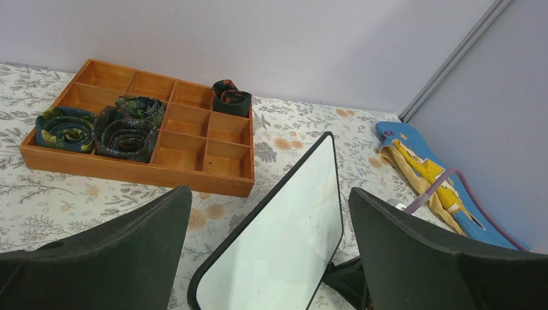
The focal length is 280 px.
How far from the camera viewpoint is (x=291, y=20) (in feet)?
2.061

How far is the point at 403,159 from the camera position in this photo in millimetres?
722

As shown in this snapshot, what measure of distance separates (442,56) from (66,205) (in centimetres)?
99.7

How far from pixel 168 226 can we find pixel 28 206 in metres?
0.399

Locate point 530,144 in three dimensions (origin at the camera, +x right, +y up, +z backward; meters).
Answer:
(0.636, 0.034, -0.685)

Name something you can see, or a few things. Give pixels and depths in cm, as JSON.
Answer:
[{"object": "orange compartment tray", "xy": [129, 169], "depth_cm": 43.4}]

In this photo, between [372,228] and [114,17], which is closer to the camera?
[372,228]

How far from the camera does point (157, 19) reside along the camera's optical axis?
1.800ft

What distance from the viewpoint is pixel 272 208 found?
279mm

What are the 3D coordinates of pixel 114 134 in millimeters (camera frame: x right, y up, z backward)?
(-259, 39, -445)

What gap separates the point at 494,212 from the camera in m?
0.750

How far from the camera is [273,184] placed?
1.839ft

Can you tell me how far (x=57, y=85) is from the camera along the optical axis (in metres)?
0.544

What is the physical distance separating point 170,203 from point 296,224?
0.233 m

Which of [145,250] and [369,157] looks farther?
[369,157]

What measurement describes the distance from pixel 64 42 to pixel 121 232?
632 mm

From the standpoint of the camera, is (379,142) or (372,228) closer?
(372,228)

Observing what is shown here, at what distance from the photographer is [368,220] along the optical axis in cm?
12.1
